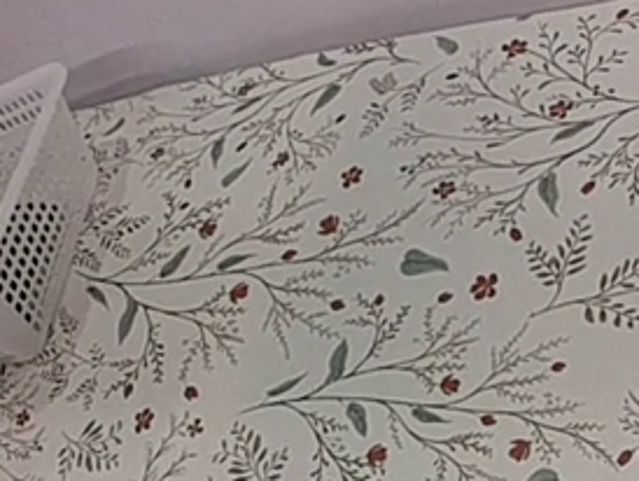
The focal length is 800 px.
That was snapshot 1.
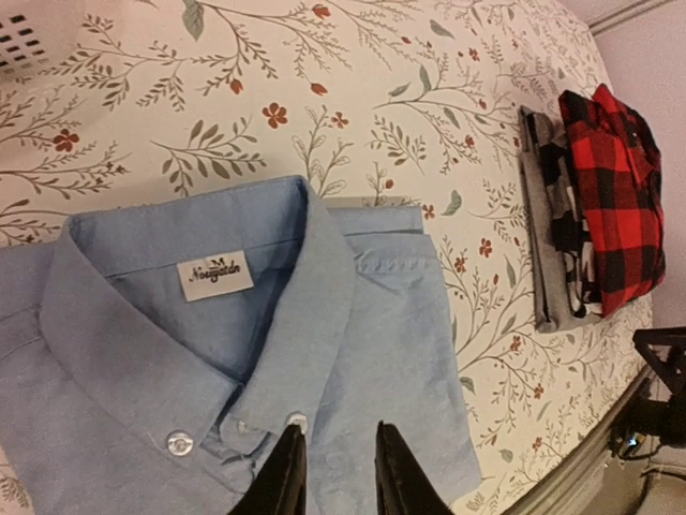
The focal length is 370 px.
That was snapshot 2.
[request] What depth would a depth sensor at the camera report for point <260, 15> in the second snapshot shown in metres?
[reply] Around 0.215m
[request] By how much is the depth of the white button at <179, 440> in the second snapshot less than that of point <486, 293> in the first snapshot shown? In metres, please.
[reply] 0.292m
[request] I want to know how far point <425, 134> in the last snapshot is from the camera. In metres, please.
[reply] Around 0.272m
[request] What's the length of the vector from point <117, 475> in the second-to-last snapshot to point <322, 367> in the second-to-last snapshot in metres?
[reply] Around 0.156m
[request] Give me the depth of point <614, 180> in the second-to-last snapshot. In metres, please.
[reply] Around 0.432m
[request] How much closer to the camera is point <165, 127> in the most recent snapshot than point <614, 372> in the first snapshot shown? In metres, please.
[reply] 0.183m
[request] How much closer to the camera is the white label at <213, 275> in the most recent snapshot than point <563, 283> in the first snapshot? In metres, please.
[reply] 0.249m
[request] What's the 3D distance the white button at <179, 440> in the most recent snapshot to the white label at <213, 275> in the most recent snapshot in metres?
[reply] Around 0.079m
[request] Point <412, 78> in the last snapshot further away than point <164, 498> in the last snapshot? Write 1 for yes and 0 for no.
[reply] 1
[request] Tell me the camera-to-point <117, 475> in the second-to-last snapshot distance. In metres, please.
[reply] Around 0.488m
